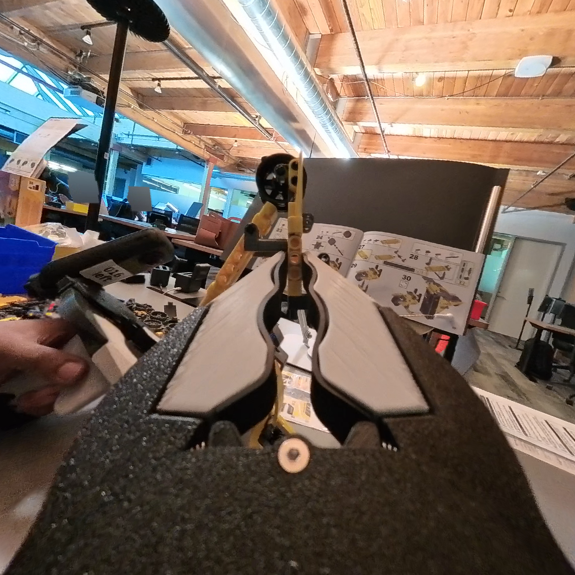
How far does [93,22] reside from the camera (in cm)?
398.6

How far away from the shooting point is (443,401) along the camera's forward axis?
65mm

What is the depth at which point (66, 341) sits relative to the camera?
0.250m

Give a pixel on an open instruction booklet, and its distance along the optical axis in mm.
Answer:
[408,268], 415 mm

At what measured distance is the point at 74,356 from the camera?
21.7 centimetres

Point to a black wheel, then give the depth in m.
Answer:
(275, 185), 0.143 m

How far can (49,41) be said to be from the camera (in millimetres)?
4575

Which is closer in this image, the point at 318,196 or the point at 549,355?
the point at 318,196

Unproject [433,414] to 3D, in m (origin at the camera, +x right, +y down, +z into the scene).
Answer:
(0.034, 0.029, 0.062)

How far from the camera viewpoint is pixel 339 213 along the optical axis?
507mm

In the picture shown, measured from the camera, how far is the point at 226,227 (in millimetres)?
2399

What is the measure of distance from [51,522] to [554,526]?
42.0cm

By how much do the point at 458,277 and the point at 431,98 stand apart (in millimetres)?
4643

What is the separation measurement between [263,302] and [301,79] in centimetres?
356.7

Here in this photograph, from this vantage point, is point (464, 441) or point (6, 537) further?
point (6, 537)

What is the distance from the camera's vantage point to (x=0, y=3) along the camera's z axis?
3.973 metres

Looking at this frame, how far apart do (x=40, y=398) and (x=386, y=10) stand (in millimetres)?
3987

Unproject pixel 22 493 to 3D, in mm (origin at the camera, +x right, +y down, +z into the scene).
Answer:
(-179, 140, 203)

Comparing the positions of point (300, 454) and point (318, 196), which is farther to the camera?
point (318, 196)
